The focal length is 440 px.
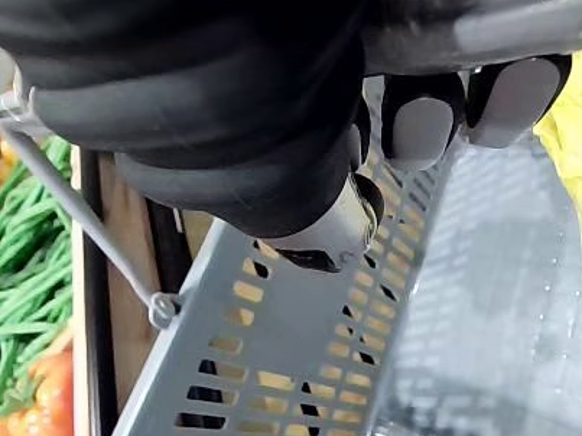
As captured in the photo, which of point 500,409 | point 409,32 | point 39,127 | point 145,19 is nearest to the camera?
point 145,19

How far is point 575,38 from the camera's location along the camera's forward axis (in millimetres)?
68

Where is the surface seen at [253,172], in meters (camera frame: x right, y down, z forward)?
(-0.006, -0.007, 0.072)

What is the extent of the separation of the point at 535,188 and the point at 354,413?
210mm

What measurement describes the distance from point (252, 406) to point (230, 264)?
8.6 cm

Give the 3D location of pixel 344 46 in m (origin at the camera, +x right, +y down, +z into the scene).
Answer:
(0.008, -0.026, 0.065)

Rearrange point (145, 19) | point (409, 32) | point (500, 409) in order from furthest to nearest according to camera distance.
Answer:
point (500, 409) → point (409, 32) → point (145, 19)

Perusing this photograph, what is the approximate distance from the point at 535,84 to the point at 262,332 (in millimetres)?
216

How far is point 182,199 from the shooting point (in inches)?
3.09

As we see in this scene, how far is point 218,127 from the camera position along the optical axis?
0.062 metres

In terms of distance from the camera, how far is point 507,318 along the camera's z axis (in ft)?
0.932

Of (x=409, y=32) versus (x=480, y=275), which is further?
(x=480, y=275)

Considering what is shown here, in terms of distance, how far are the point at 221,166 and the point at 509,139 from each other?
0.071 metres

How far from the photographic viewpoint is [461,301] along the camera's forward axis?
31.0cm

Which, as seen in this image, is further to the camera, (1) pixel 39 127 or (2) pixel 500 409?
(2) pixel 500 409

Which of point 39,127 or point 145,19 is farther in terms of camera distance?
point 39,127

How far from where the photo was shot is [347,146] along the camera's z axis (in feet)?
0.262

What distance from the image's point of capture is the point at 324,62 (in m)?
0.062

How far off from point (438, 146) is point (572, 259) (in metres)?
0.227

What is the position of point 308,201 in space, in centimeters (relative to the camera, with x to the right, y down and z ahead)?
(0.3, -0.3, 8.2)

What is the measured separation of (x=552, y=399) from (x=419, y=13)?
269 millimetres

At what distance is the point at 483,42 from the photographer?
0.235 ft

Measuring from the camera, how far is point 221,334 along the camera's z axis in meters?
0.244
